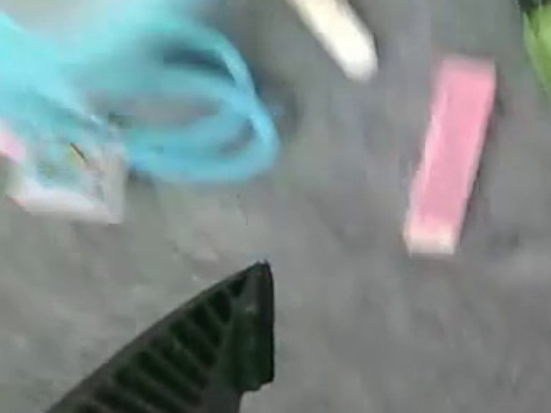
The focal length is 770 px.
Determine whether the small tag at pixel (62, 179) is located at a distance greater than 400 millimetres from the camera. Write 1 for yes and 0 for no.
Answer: 0
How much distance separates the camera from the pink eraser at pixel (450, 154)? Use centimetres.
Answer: 23.4 centimetres.
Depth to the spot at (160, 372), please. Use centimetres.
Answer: 10.8 centimetres.
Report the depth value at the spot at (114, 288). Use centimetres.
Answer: 26.0 centimetres.
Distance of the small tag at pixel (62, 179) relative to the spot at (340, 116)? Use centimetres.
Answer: 8.9 centimetres.
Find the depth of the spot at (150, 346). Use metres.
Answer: 0.111 metres.
